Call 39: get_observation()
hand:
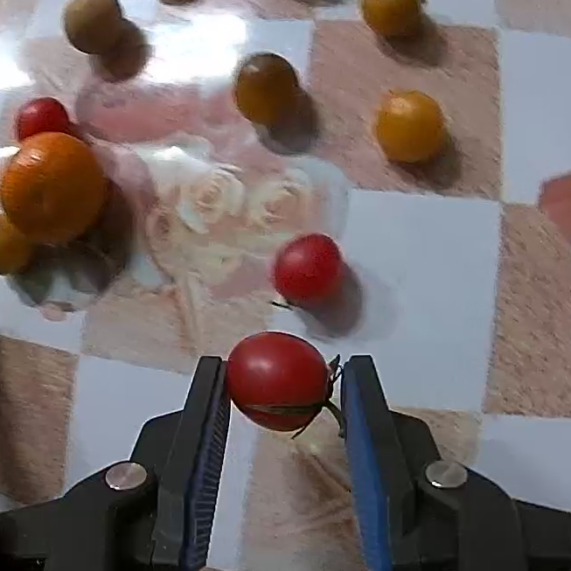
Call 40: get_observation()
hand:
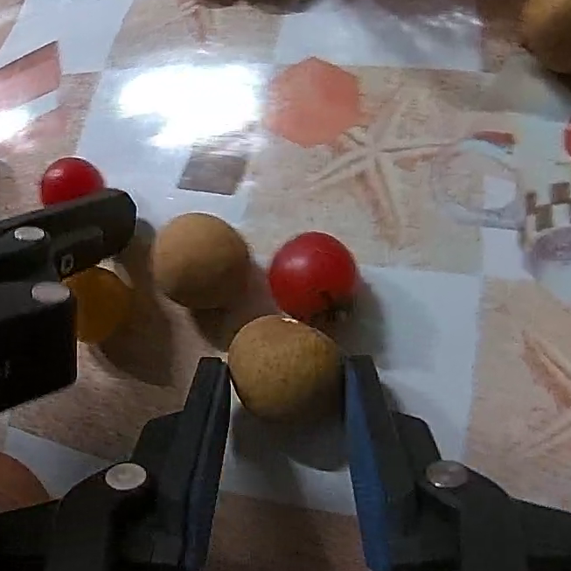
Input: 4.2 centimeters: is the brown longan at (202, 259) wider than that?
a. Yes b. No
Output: b. No
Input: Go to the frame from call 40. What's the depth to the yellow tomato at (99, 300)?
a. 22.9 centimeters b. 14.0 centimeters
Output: b. 14.0 centimeters
